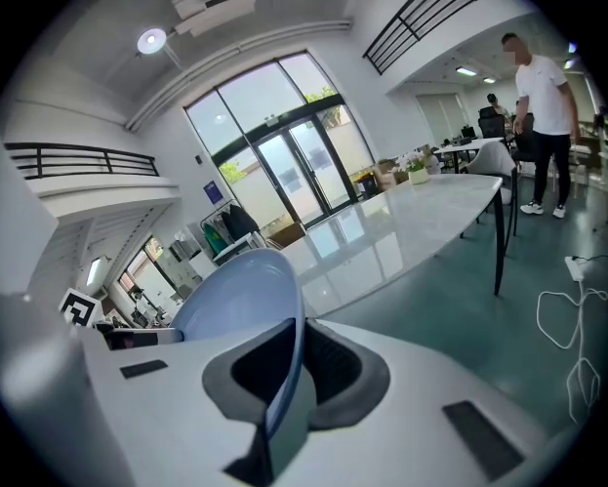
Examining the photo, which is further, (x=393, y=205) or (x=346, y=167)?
(x=346, y=167)

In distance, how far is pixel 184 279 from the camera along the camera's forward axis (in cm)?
278.2

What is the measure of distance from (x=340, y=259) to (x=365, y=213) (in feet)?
1.274

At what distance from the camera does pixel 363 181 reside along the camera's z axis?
315.7 cm

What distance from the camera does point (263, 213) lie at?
11.039 ft

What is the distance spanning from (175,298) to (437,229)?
17.831 feet

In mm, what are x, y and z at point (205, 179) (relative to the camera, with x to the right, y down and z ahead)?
(-2068, -1370, 2641)

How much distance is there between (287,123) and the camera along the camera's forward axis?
9.276 ft

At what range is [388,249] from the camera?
16.16 inches

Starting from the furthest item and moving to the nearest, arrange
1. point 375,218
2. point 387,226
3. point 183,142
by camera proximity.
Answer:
point 183,142, point 375,218, point 387,226

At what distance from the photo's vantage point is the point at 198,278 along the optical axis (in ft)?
9.242

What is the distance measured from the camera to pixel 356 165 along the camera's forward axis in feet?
10.930

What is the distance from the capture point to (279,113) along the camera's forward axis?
2.725 m

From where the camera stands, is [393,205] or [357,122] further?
[357,122]

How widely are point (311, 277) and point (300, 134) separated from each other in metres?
3.643

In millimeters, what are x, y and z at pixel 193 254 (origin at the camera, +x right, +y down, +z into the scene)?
(-2371, 220, 2741)

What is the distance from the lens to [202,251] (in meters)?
2.675

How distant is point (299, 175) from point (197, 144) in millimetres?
2361

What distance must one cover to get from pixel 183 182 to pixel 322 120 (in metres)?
3.456

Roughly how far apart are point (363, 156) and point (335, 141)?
2.660 ft

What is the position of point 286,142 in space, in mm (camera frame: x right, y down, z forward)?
(-394, -2293, 2997)

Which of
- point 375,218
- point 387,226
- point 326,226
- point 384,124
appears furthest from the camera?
point 384,124

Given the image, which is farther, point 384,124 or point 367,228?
point 384,124
